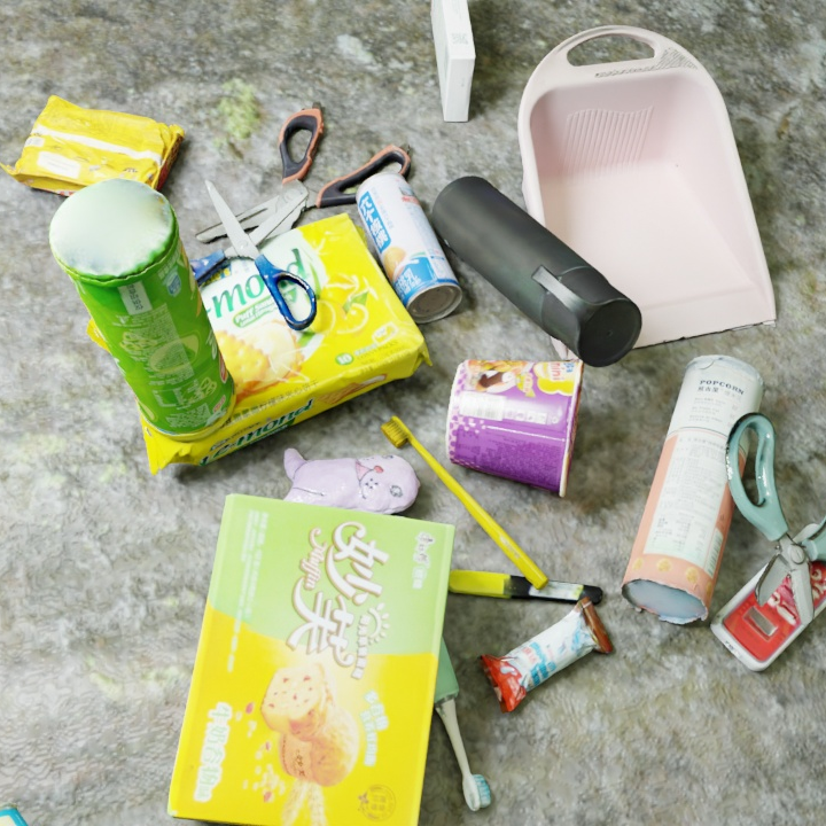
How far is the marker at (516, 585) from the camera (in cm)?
81.2
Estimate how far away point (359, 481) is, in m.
0.801
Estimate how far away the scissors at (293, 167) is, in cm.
97.6
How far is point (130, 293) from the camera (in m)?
0.651
